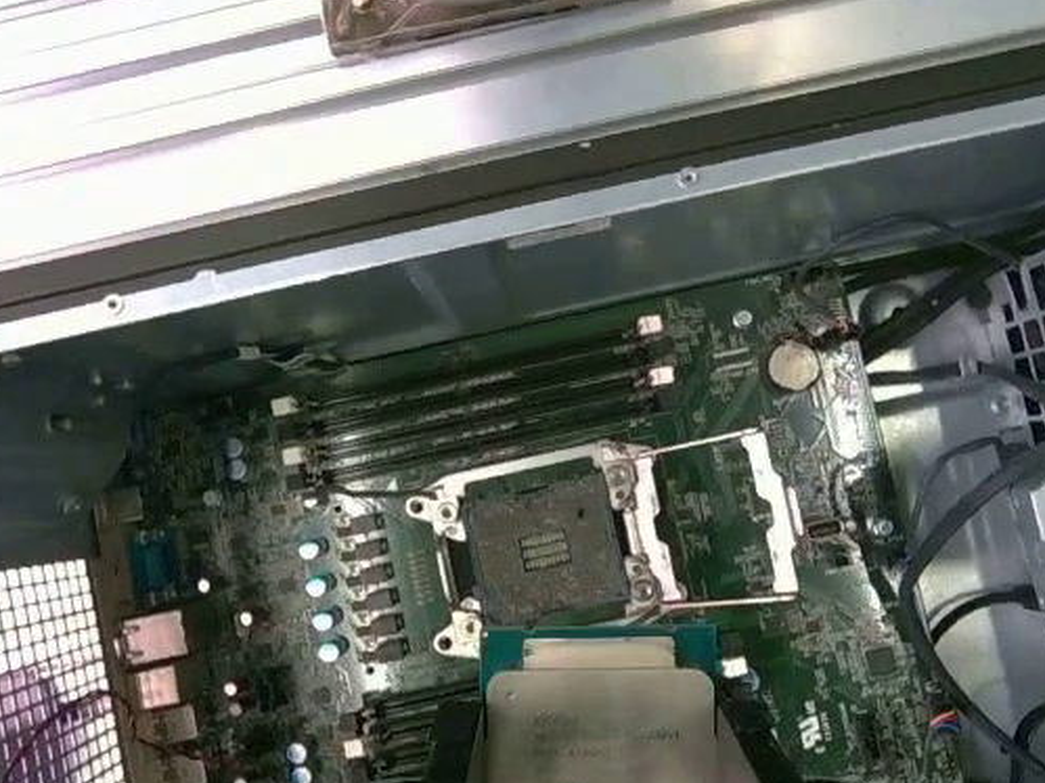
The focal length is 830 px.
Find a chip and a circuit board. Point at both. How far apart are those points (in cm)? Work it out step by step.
Chip: pixel (547, 555), depth ≈ 33.2 cm
Circuit board: pixel (264, 528), depth ≈ 33.8 cm
Difference in the image plane ≈ 11.6 cm
Depth difference = 33.8 - 33.2 = 0.6 cm
Total distance = √(difference in the image plane² + depth difference²) = √(11.6² + 0.6²) = 11.6 cm
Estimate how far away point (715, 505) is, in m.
0.335
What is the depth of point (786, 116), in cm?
19.3
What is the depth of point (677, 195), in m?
0.194
